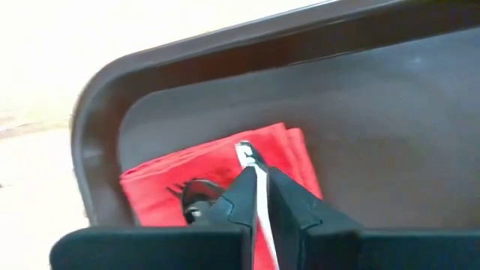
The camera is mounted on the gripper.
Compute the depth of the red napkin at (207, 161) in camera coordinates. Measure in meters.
0.140
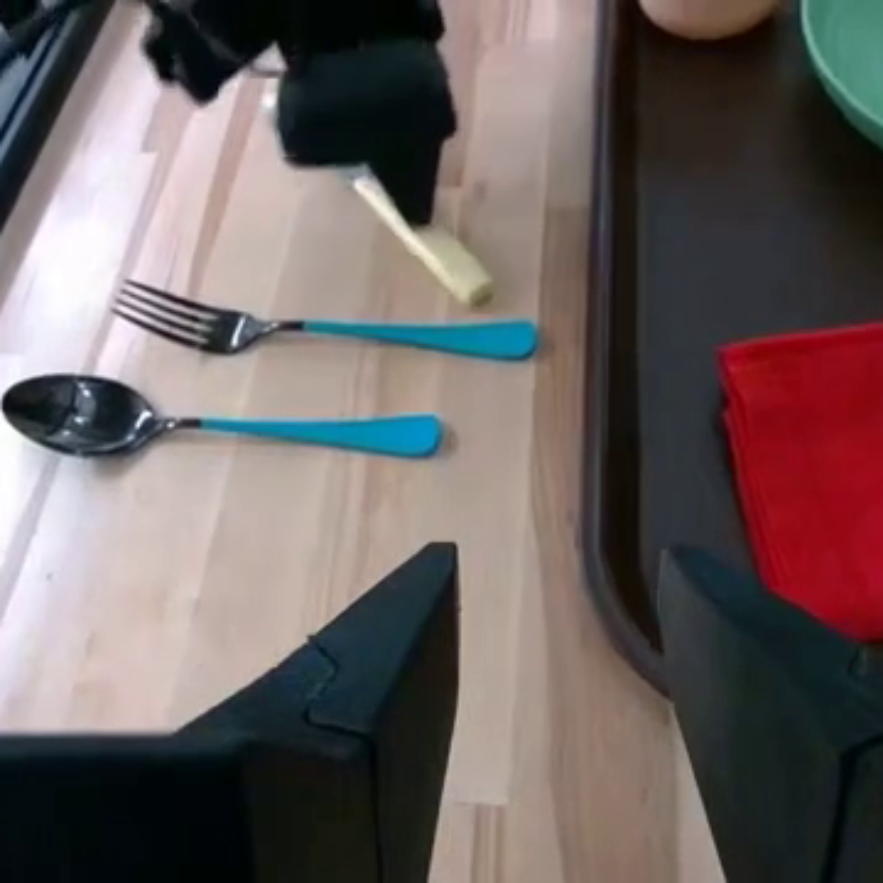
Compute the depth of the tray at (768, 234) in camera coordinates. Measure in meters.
0.361
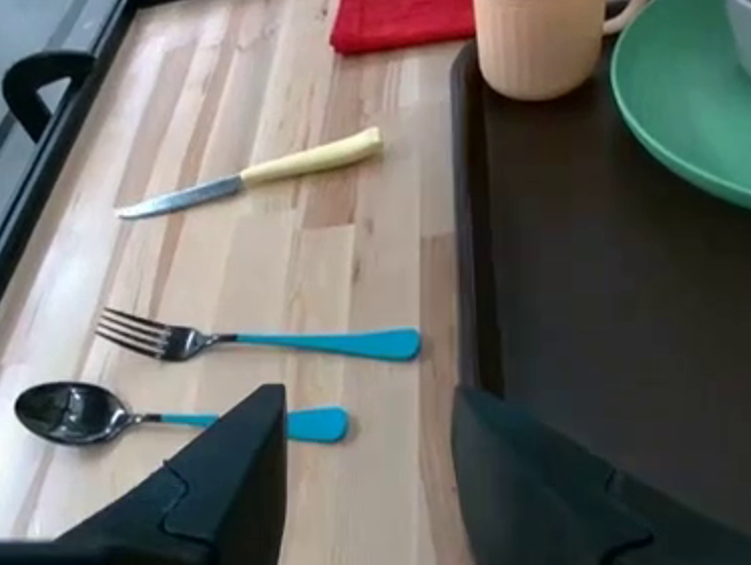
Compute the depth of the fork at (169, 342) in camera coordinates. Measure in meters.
0.414
